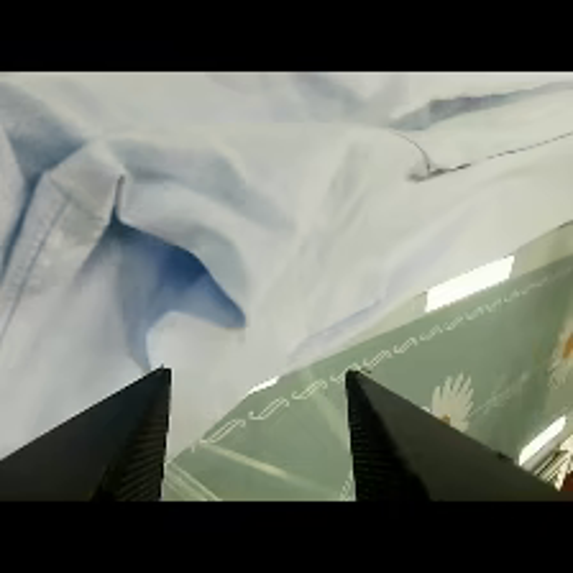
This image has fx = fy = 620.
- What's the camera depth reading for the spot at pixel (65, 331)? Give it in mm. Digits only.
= 241
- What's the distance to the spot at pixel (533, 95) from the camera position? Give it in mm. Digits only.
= 473
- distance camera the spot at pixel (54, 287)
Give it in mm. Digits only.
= 232
